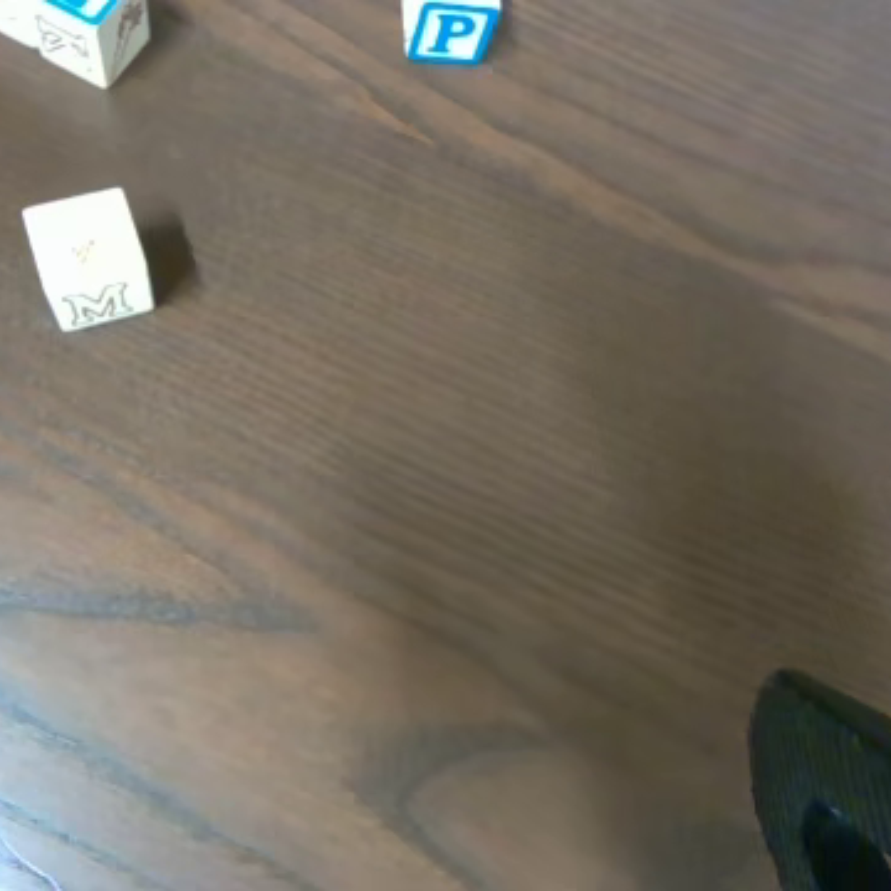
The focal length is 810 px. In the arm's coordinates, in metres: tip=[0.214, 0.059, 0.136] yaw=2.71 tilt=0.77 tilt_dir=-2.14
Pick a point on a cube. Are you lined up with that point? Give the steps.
Cube: pixel (102, 45)
Where the gripper would land, going straight down: (277, 728)
Error right in the image ≈ -0.068 m
Error up in the image ≈ 0.215 m
Image right, in the arm's axes = (cos(yaw), sin(yaw)) = (cos(2.71), sin(2.71)) = (-0.908, 0.418)
Image up, in the arm's axes = (-sin(yaw), cos(yaw)) = (-0.418, -0.908)
Move = error right × image right + error up × image up = -0.068 × (-0.908, 0.418) + 0.215 × (-0.418, -0.908) = (-0.028, -0.224) m
New position = tip + move = (0.214, 0.059) + (-0.028, -0.224) = (0.186, -0.165) m
Length of the move = √((-0.028)² + (-0.224)²) = 0.226 m
Lined up (within 0.02 m)? 0.226 ≥ 0.02, so no
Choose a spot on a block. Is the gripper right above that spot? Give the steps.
Block: pixel (82, 231)
Where the gripper would land, going straight down: (277, 728)
Error right in the image ≈ -0.065 m
Error up in the image ≈ 0.139 m
Image right, in the arm's axes = (cos(yaw), sin(yaw)) = (cos(2.71), sin(2.71)) = (-0.908, 0.418)
Image up, in the arm's axes = (-sin(yaw), cos(yaw)) = (-0.418, -0.908)
Move = error right × image right + error up × image up = -0.065 × (-0.908, 0.418) + 0.139 × (-0.418, -0.908) = (0.001, -0.153) m
New position = tip + move = (0.214, 0.059) + (0.001, -0.153) = (0.215, -0.094) m
Length of the move = √(0.001² + (-0.153)²) = 0.153 m
Lined up (within 0.02 m)? 0.153 ≥ 0.02, so no
